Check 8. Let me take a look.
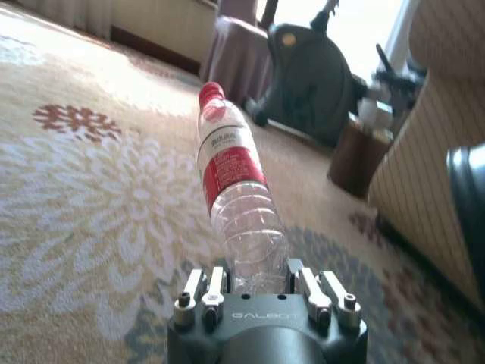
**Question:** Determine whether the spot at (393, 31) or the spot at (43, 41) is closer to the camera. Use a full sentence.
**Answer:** Depth-wise, of the spot at (393, 31) and the spot at (43, 41), the nearer is the spot at (43, 41).

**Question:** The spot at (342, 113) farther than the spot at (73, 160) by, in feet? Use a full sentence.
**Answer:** The offset in depth of the spot at (342, 113) relative to the spot at (73, 160) is 3.9 ft.

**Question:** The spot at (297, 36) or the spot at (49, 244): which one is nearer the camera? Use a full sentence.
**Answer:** From the camera's viewpoint, the closer of the spot at (297, 36) and the spot at (49, 244) is the spot at (49, 244).

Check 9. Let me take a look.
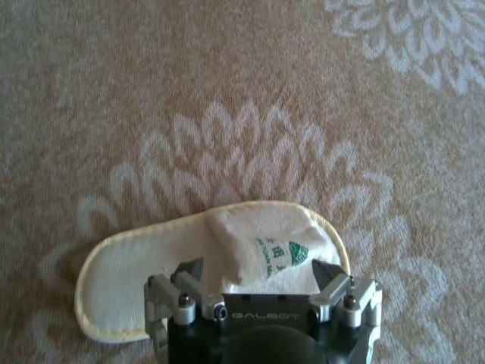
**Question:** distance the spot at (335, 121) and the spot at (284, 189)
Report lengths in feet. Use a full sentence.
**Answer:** The distance of the spot at (335, 121) from the spot at (284, 189) is about 0.4 ft.

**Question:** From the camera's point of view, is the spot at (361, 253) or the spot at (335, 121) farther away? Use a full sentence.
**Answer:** Ranking the spot at (335, 121) and the spot at (361, 253) by depth, the farther comes out as the spot at (335, 121).

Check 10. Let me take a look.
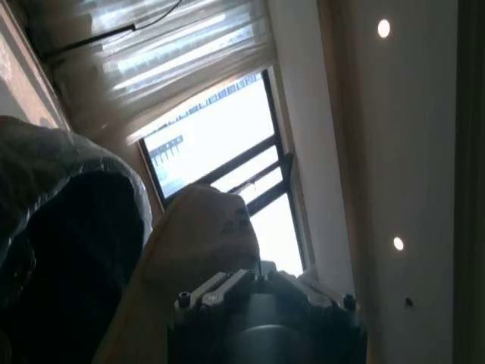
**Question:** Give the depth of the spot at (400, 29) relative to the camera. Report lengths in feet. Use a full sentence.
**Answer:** The distance between the camera and the spot at (400, 29) comes out to 6.0 ft.

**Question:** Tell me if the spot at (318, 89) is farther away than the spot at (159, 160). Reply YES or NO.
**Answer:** NO

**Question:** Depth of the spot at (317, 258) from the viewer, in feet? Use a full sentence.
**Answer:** The spot at (317, 258) has a depth from the camera of 12.5 ft.

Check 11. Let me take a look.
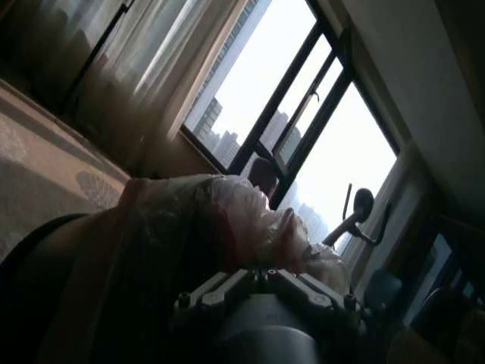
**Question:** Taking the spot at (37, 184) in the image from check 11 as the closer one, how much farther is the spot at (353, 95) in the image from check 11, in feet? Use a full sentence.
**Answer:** The spot at (353, 95) in the image from check 11 is farther from the camera than the spot at (37, 184) in the image from check 11 by 7.2 ft.

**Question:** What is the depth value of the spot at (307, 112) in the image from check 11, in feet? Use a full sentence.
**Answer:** From the lens, the spot at (307, 112) in the image from check 11 is about 9.6 ft away.

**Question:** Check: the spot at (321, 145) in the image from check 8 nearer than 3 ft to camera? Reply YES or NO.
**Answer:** NO

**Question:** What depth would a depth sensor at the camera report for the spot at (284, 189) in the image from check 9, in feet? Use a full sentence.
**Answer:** Seen from the camera, the spot at (284, 189) in the image from check 9 lies at a depth of 1.0 ft.

